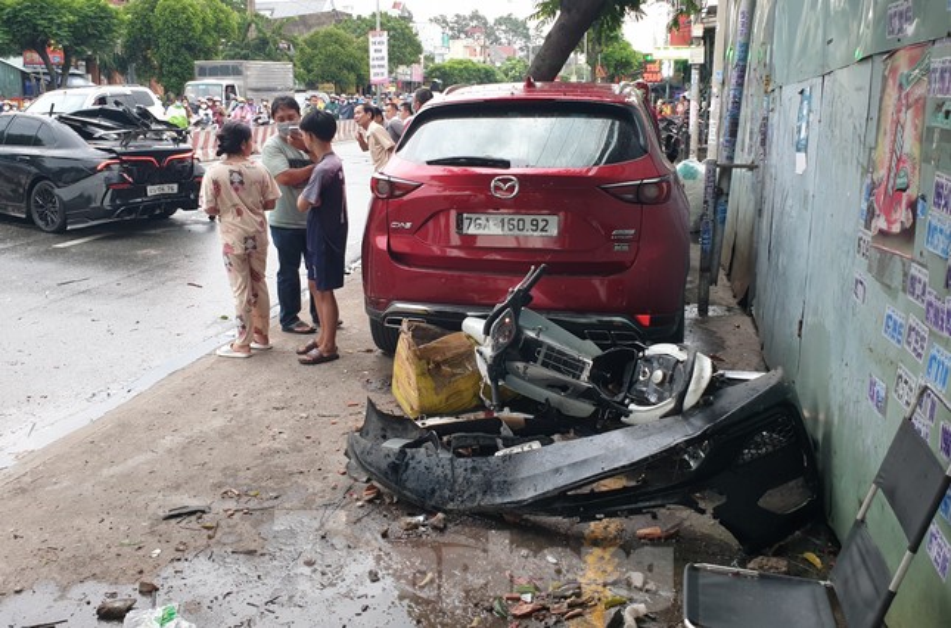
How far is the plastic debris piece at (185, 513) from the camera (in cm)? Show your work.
Edge pixels: (161, 516), (210, 507)
Actual size: about 22.4 cm
Size in pixels = sqrt((210 - 161)^2 + (516 - 507)^2) = 50 px
Focal length: about 900 px
Distance from the camera = focal length * actual size / size in pixels = 900 * 22.4 / 50 = 403.2 cm
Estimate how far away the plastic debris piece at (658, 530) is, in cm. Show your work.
Edge pixels: (636, 535), (680, 529)
Actual size: about 18.6 cm
Size in pixels = sqrt((680 - 636)^2 + (535 - 529)^2) = 44 px
Distance from the camera = focal length * actual size / size in pixels = 900 * 18.6 / 44 = 380.5 cm
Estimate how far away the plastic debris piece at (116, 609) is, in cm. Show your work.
Edge pixels: (95, 609), (132, 609)
Actual size: about 13.2 cm
Size in pixels = 132 - 95 = 37 px
Distance from the camera = focal length * actual size / size in pixels = 900 * 13.2 / 37 = 321.1 cm
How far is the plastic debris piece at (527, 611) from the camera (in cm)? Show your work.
Edge pixels: (510, 610), (543, 609)
Actual size: about 12.1 cm
Size in pixels = sqrt((543 - 510)^2 + (610 - 609)^2) = 33 px
Distance from the camera = focal length * actual size / size in pixels = 900 * 12.1 / 33 = 330.0 cm
